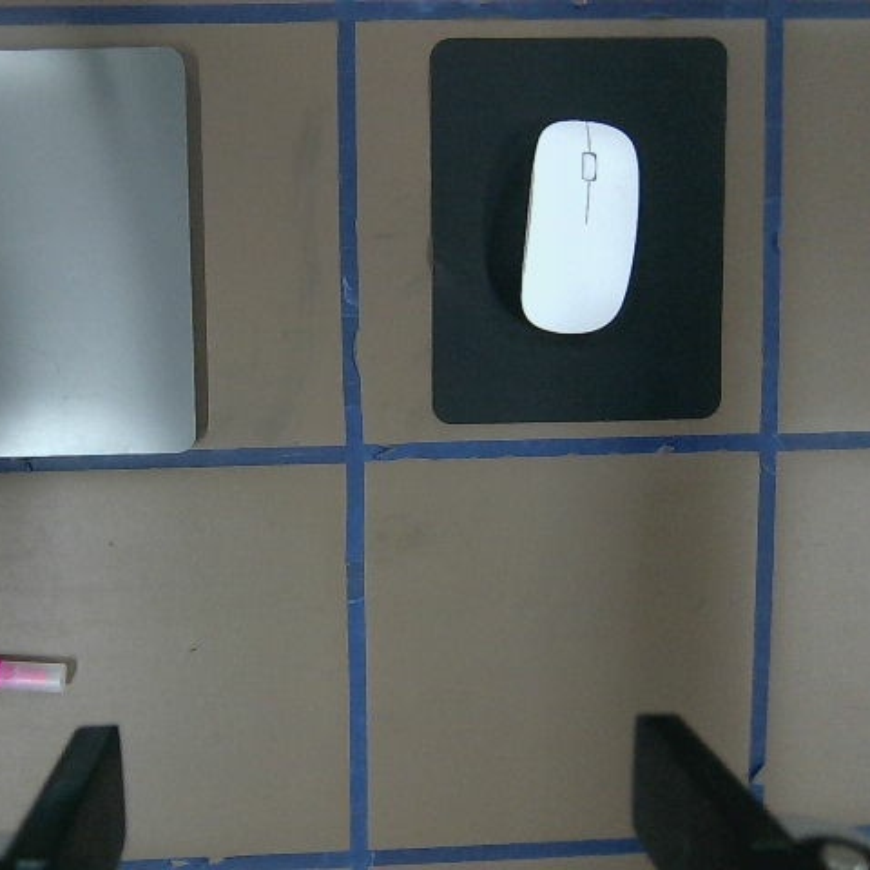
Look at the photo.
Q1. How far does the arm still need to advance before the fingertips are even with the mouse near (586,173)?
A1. About 303 millimetres

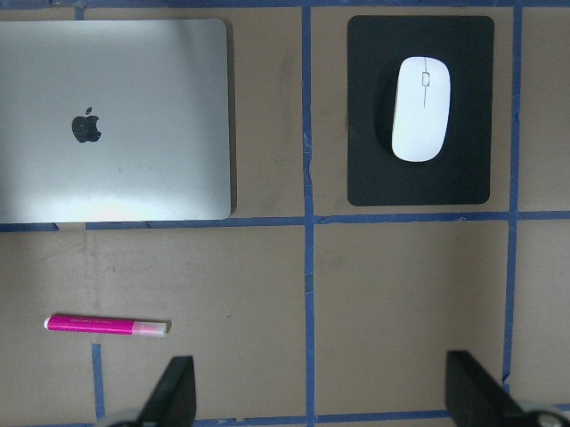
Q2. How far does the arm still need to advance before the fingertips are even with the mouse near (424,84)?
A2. About 300 millimetres

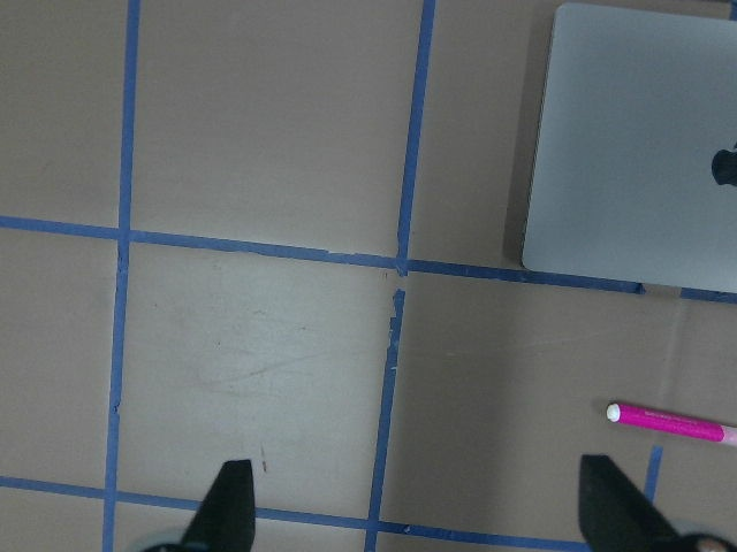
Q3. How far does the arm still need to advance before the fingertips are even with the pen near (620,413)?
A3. About 289 millimetres

